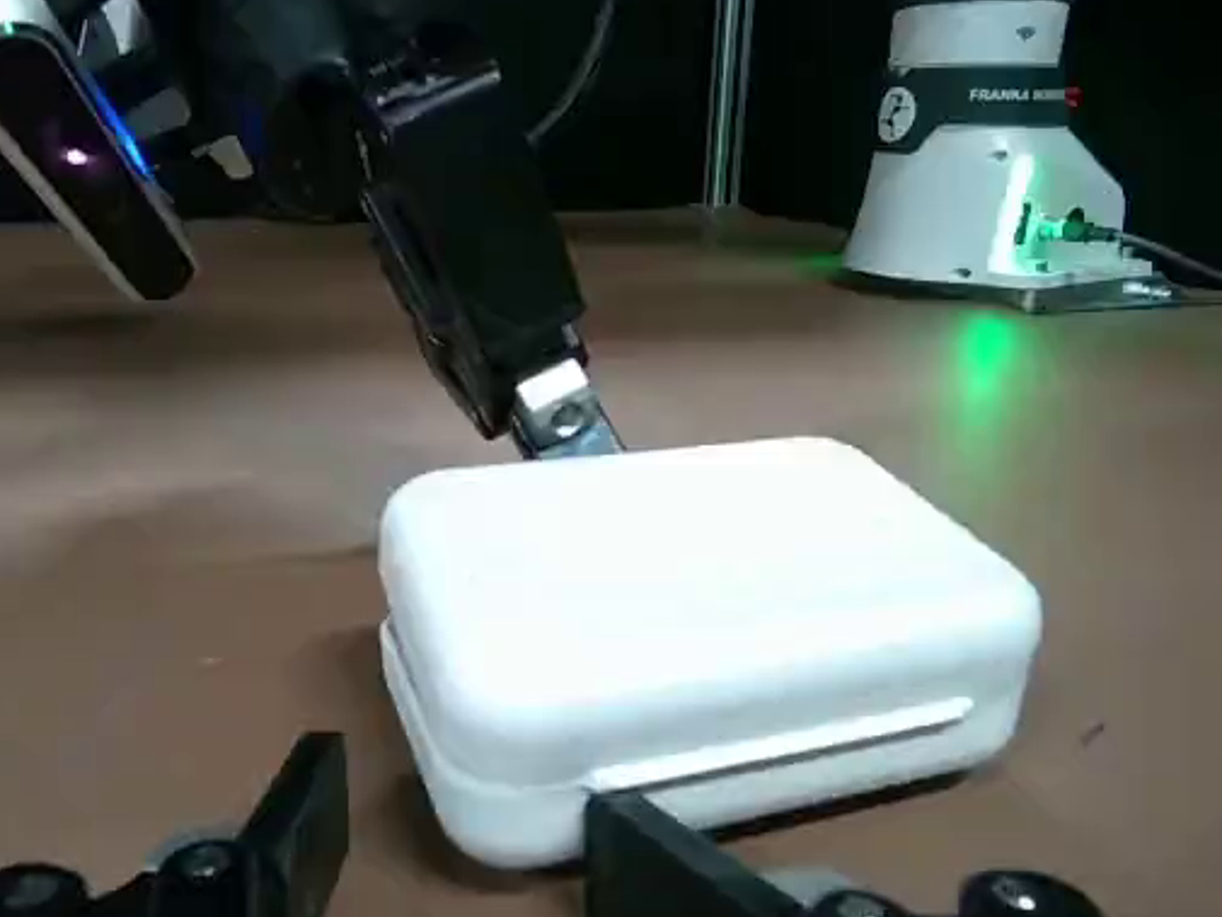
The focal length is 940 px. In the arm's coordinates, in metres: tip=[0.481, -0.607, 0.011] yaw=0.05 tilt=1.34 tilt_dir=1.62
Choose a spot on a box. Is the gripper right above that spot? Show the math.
Box: at (707, 610)
Going straight down, the gripper lands at: (477, 782)
Gap right in the image ≈ 0.037 m
Gap up in the image ≈ 0.003 m
Image right, in the arm's axes = (cos(yaw), sin(yaw)) = (cos(0.05), sin(0.05)) = (0.999, 0.050)
Image up, in the arm's axes = (-sin(yaw), cos(yaw)) = (-0.050, 0.999)
Move = gap right · image right + gap up · image up = 0.037 · (0.999, 0.050) + 0.003 · (-0.050, 0.999) = (0.037, 0.005) m
New position = tip + move = (0.481, -0.607) + (0.037, 0.005) = (0.518, -0.602) m
Length of the move = √(0.037² + 0.005²) = 0.037 m
Lined up (within 0.02 m)? 0.037 ≥ 0.02, so no
